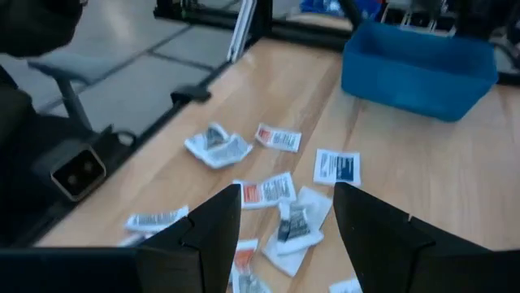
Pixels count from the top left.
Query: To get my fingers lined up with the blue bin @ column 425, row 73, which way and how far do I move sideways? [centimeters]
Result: About 19.0 cm to the right, I think.
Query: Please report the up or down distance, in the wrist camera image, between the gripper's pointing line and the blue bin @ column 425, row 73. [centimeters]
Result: Approximately 2.5 cm up.
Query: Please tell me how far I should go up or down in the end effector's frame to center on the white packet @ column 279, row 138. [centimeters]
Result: It's 5.2 cm down in the gripper's frame.
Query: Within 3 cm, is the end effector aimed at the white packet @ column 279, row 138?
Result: no
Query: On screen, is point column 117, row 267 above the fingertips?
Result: No.
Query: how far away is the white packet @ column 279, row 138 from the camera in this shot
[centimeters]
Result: It's about 33.2 cm away.
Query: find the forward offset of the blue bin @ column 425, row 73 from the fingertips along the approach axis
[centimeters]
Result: Still 24.1 cm.
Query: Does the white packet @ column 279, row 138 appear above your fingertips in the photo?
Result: Yes.
